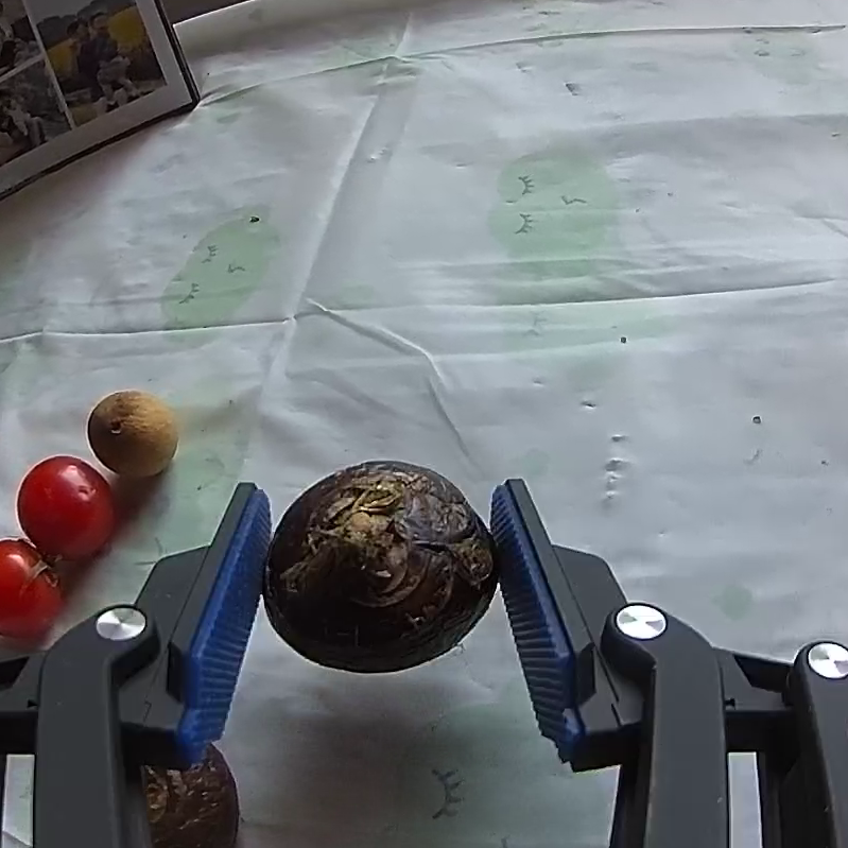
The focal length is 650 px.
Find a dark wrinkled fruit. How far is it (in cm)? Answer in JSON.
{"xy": [383, 568], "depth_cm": 10.0}
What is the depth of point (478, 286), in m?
0.196
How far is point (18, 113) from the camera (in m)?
0.360
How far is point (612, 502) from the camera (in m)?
0.136
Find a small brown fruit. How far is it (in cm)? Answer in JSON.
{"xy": [130, 429], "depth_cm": 16.8}
